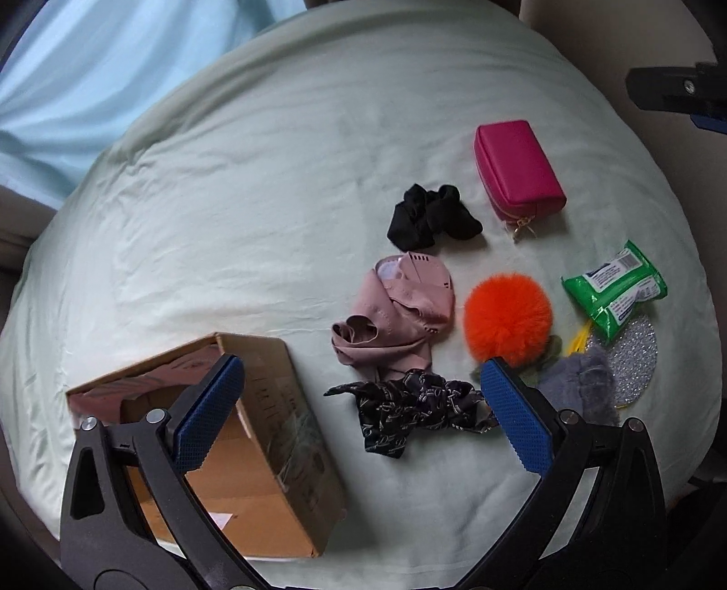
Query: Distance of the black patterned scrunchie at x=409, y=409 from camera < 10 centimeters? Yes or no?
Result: no
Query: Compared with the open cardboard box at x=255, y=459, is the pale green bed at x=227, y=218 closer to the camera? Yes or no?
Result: no
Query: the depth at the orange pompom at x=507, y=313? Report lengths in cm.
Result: 16.7 centimeters from the camera.
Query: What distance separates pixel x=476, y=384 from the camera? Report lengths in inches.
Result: About 8.1 inches from the camera.
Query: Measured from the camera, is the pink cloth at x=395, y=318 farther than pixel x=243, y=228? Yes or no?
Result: no
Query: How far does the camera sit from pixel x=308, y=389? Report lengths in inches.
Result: I'd estimate 8.9 inches.
